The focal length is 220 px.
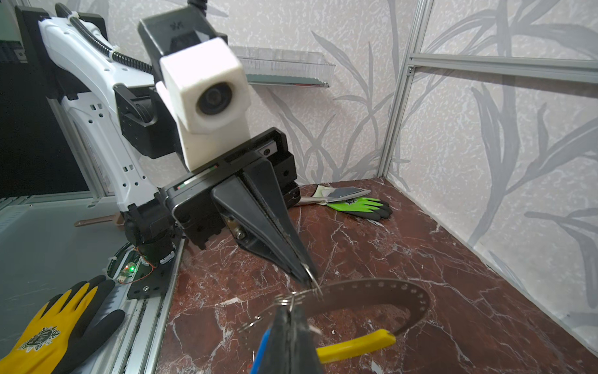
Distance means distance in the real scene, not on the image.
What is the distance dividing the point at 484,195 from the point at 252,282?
602 mm

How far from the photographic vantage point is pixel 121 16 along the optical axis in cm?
52.6

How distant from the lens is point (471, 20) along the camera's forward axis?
22.68 inches

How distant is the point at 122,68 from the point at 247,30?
439 mm

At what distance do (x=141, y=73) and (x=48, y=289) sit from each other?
1.517 feet

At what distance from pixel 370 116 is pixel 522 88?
39.3 centimetres

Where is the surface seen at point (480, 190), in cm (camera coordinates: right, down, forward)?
(46.1, 0.8, 58.9)

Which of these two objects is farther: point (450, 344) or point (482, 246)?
point (482, 246)

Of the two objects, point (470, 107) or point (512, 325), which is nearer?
point (512, 325)

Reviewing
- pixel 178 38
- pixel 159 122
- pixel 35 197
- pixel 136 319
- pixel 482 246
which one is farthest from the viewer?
pixel 35 197

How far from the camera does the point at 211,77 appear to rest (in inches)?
3.63

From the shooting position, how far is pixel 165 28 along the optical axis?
0.09 metres

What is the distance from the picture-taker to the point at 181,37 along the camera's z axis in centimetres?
9.3

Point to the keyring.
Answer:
(371,289)

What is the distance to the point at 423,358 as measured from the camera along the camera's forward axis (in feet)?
1.20

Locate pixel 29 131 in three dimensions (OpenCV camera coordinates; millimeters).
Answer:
(-756, -146, 574)

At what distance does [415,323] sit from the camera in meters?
0.41

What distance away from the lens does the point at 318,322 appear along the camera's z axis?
400 mm
